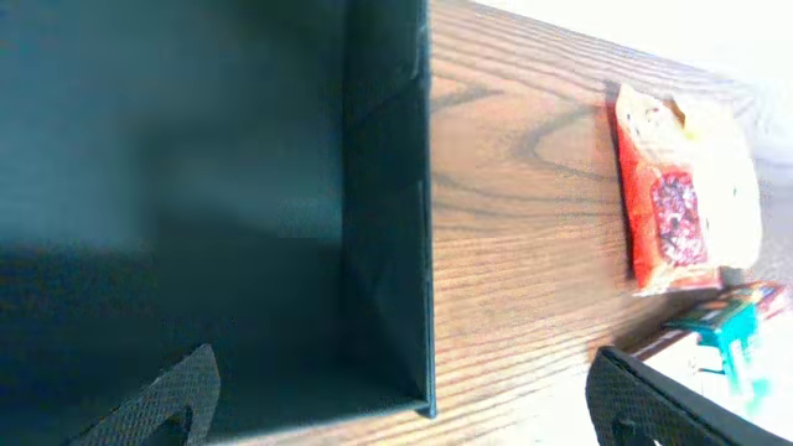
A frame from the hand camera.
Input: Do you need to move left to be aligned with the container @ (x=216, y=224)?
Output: yes
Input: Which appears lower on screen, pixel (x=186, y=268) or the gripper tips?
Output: the gripper tips
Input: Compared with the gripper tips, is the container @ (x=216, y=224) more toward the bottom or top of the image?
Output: top
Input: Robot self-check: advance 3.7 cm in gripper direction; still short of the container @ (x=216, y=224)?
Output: yes
